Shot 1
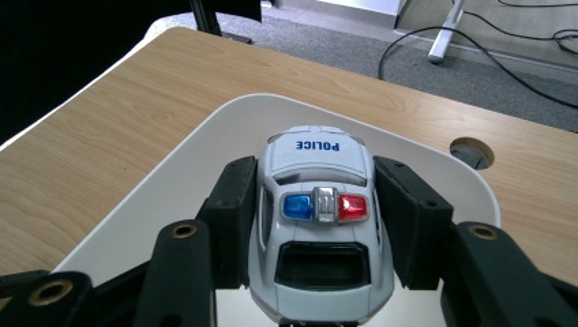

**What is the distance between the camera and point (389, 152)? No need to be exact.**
approximately 193 millimeters

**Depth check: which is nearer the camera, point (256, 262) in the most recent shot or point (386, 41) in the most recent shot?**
point (256, 262) in the most recent shot

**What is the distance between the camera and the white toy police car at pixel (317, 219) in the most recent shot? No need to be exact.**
approximately 78 millimeters

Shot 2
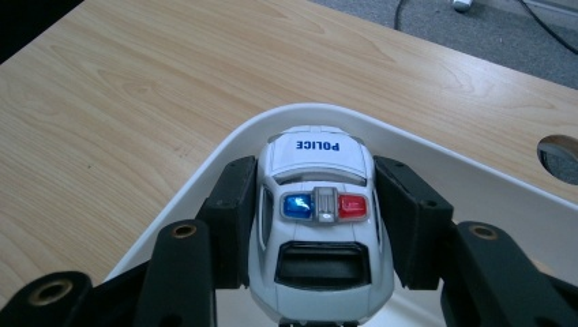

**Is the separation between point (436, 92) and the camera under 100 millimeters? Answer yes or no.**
no

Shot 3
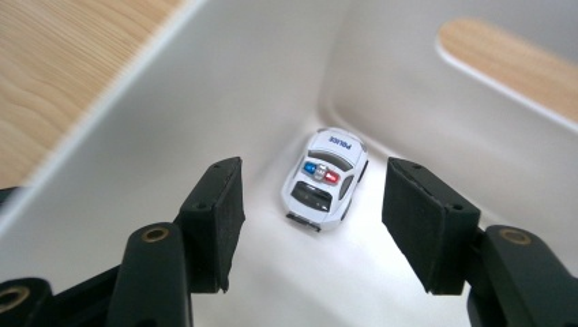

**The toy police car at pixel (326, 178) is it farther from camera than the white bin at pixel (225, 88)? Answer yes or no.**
yes

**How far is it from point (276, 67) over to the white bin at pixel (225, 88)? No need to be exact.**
approximately 28 millimeters

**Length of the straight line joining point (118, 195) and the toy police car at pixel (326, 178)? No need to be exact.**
approximately 111 millimeters

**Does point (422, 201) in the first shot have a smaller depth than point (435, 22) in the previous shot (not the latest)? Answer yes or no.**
yes

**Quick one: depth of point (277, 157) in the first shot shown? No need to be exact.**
approximately 92 millimeters

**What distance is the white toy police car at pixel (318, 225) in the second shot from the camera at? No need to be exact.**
approximately 84 millimeters

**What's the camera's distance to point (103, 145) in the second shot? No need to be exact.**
approximately 272 millimeters

